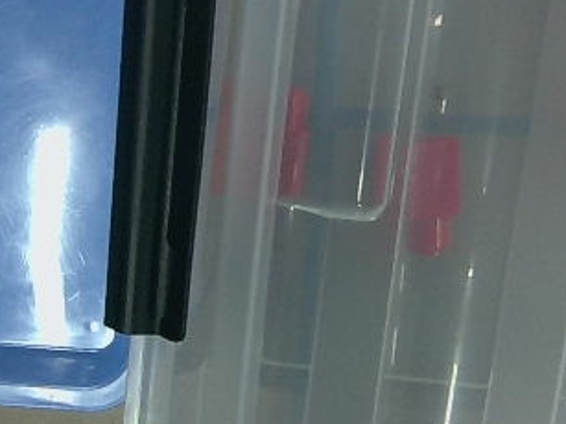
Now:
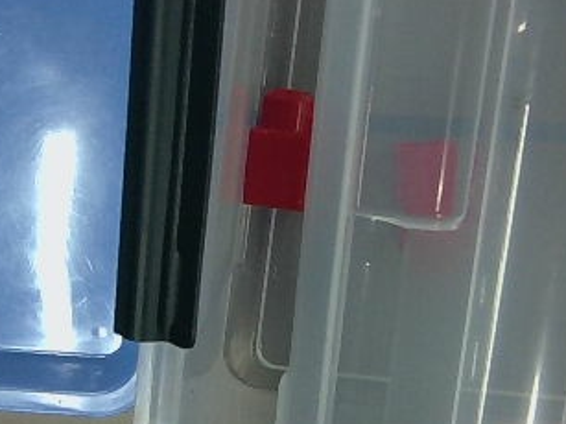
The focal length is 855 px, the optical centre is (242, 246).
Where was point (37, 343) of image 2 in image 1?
[29, 338]
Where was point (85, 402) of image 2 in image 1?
[77, 397]
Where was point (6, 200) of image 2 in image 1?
out of view
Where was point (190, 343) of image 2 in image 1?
[180, 337]
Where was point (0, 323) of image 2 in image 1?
out of view
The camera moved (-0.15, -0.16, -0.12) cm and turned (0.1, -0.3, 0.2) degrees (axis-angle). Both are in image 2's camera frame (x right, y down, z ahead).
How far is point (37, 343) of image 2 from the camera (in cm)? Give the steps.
Match in image 1: (29, 338)
Lens distortion: small
With the camera's turn undone = (29, 338) rotated by (-0.1, 0.3, -0.2) degrees = (34, 340)
Disparity in x = 34 − 37 = -3 px, too small to triangulate
Estimated depth ≈ 46.5 cm
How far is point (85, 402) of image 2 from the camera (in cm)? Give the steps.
Match in image 1: (77, 397)
Lens distortion: small
With the camera's turn undone = (77, 397) rotated by (-0.1, 0.3, -0.2) degrees = (82, 399)
Disparity in x = 82 − 85 = -3 px, too small to triangulate
Estimated depth ≈ 44.5 cm
